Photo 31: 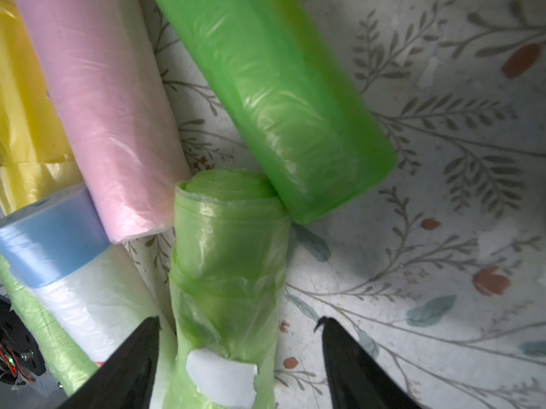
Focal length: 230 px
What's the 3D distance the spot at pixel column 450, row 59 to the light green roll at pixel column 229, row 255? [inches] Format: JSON {"result_in": 4.2}
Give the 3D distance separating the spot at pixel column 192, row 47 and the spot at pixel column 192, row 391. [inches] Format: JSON {"result_in": 5.3}
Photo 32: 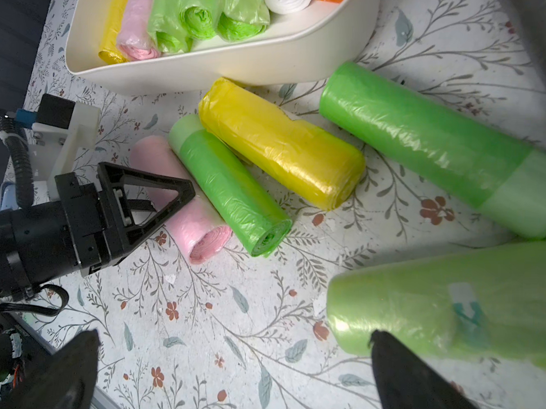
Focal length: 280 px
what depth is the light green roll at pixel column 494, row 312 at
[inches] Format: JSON {"result_in": 5.9}
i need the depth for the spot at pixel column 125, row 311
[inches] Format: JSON {"result_in": 12.3}
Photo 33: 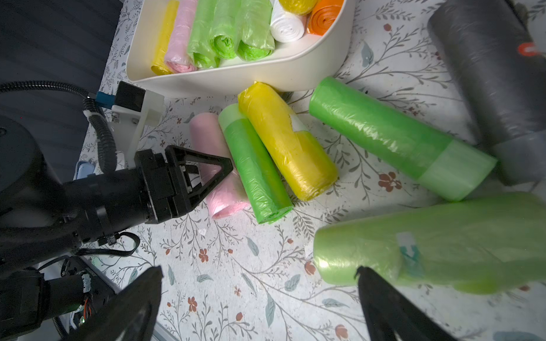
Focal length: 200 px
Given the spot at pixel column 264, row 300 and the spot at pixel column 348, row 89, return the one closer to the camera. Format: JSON {"result": "spot at pixel column 348, row 89"}
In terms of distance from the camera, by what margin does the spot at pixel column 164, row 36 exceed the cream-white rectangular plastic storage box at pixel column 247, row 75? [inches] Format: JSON {"result_in": 4.9}
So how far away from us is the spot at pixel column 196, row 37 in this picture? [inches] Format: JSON {"result_in": 11.7}
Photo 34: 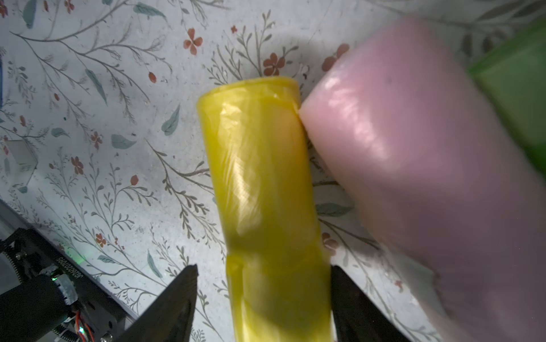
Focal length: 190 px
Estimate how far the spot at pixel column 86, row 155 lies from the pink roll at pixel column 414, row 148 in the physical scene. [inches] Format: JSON {"result_in": 10.1}
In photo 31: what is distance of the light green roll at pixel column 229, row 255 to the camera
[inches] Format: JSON {"result_in": 3.4}
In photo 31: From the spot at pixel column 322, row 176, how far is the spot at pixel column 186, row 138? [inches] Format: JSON {"result_in": 3.5}
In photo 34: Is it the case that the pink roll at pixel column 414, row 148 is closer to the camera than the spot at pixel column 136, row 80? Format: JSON {"result": true}
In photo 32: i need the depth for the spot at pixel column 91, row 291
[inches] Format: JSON {"result_in": 13.5}
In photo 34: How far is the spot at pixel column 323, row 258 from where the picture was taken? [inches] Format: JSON {"result_in": 3.3}
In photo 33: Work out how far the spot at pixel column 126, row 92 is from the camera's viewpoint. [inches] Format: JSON {"result_in": 7.6}
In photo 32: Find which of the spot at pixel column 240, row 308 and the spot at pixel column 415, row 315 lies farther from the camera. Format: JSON {"result": "spot at pixel column 240, row 308"}
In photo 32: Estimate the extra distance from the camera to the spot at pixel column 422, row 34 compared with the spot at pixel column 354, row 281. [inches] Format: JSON {"result_in": 1.6}
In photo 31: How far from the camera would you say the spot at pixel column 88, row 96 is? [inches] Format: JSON {"result_in": 3.3}
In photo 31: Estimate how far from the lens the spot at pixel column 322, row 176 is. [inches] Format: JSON {"result_in": 3.0}
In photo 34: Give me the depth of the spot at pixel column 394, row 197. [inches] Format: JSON {"result_in": 2.4}
